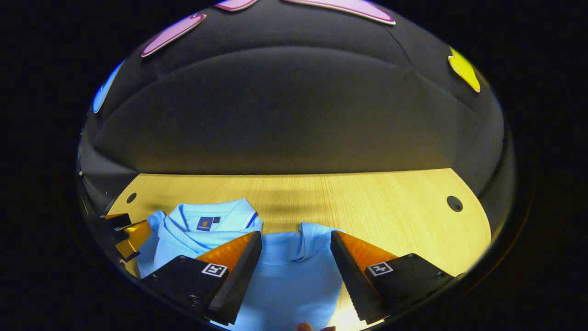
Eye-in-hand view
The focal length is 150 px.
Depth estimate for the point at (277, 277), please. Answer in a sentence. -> The point at (277, 277) appears at a camera distance of 119 millimeters.
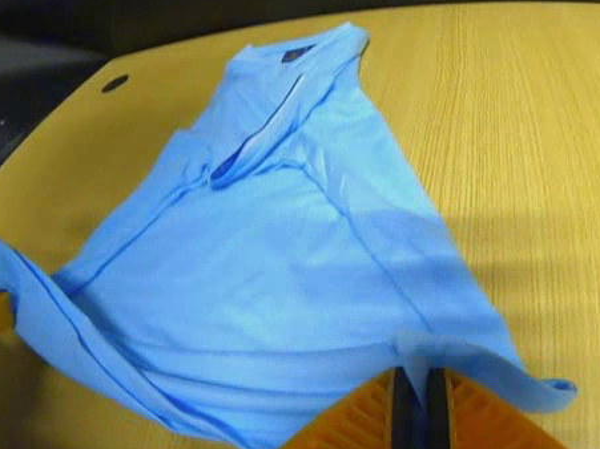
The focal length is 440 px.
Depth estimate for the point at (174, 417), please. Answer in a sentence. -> The point at (174, 417) appears at a camera distance of 209 millimeters.
